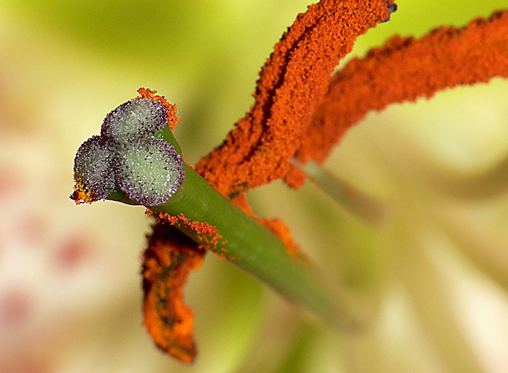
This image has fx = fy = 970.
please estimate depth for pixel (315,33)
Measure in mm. 102 mm
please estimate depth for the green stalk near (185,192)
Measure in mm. 89 mm
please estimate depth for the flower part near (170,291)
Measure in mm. 116 mm
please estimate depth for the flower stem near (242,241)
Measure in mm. 103 mm
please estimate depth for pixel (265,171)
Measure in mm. 108 mm
